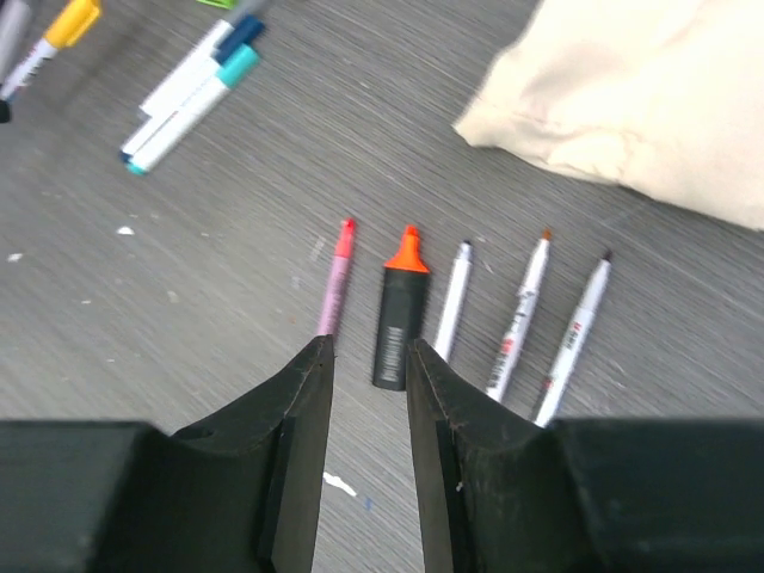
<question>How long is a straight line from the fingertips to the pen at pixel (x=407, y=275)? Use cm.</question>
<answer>The pen at pixel (x=407, y=275) is 13.3 cm away.</answer>
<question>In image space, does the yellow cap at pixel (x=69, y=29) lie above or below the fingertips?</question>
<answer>The yellow cap at pixel (x=69, y=29) appears above the fingertips in the photo.</answer>
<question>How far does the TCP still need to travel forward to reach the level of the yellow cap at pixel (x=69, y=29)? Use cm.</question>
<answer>22.6 cm or so.</answer>
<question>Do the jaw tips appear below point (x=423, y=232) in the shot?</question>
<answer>Yes.</answer>
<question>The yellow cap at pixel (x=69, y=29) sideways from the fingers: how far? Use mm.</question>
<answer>Roughly 187 mm to the left.</answer>
